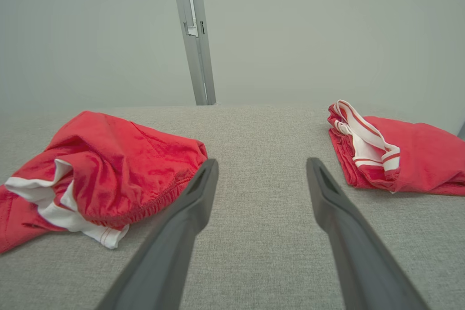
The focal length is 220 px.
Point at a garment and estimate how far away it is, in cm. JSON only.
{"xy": [113, 169], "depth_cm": 19.4}
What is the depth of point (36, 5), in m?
0.626
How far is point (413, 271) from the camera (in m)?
0.179
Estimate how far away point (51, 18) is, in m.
0.647
